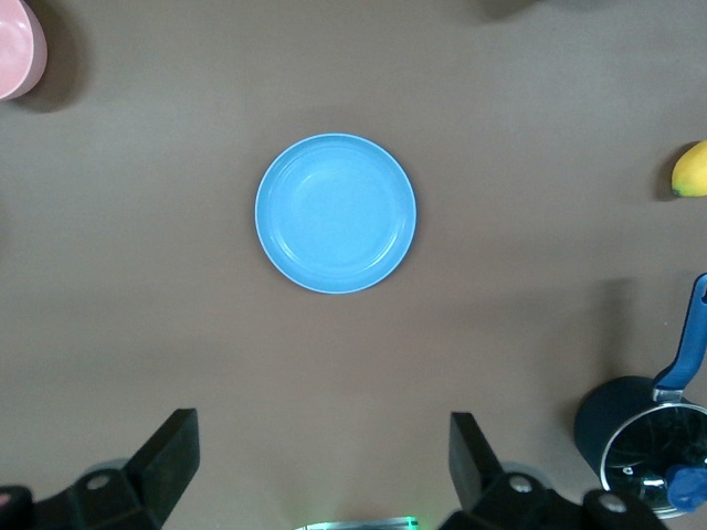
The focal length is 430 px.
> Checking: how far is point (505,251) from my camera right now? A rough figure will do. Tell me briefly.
Point (505,251) appears at a camera distance of 565 mm.
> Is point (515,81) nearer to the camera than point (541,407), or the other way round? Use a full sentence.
Between point (541,407) and point (515,81), the lens is nearest to point (515,81).
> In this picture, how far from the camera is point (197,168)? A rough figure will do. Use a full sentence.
The estimated depth of point (197,168) from the camera is 538 mm.
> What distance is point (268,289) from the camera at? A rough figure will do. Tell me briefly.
Point (268,289) sits 576 mm from the camera.
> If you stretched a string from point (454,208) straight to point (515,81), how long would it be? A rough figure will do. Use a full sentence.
Measured point to point, point (454,208) and point (515,81) are 168 mm apart.
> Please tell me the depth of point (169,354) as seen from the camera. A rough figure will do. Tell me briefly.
The camera sees point (169,354) at a depth of 596 mm.
